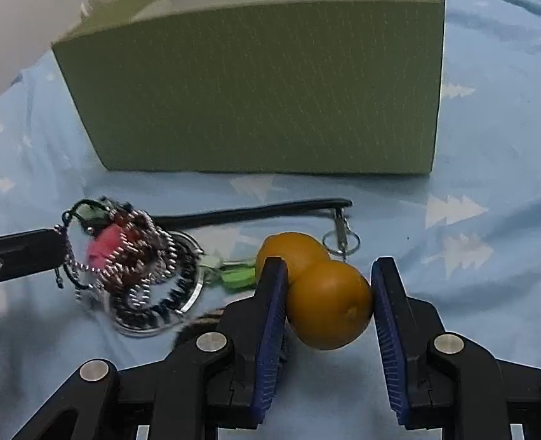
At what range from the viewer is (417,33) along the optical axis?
15.5 cm

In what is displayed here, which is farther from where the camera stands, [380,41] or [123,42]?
[123,42]

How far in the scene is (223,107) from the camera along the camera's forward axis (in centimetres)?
21.6

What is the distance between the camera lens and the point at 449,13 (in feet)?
1.206

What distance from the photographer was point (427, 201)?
8.08 inches

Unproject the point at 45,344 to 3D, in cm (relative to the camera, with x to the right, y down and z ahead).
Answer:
(-12.4, 7.1, 18.1)

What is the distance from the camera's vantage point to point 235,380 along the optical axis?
7.6 centimetres

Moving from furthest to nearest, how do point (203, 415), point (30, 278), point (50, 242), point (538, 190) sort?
point (30, 278) > point (538, 190) > point (50, 242) > point (203, 415)

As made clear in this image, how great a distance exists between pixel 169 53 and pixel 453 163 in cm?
18.2

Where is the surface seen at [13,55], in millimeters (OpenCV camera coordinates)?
(-825, -466, 945)

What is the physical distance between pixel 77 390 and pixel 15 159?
0.360 m

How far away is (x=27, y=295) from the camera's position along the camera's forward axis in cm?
20.6

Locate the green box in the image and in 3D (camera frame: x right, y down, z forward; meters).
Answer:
[265,88], at (-0.004, -0.070, 0.200)

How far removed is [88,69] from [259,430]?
219 millimetres

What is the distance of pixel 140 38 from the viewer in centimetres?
19.5

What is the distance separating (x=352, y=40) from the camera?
0.168m

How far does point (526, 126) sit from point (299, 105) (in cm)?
16.7

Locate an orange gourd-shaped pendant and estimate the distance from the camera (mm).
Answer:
(328, 304), 106 mm
